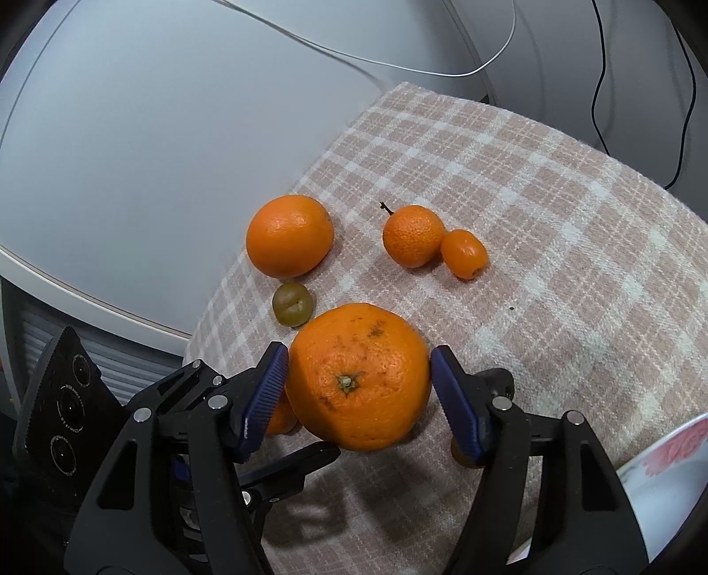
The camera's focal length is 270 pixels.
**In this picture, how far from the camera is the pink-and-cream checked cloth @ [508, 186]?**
147 mm

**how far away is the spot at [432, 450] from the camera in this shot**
119 mm

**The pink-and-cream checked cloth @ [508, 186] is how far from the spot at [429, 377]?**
126 mm

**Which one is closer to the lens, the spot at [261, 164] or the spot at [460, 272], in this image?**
the spot at [460, 272]

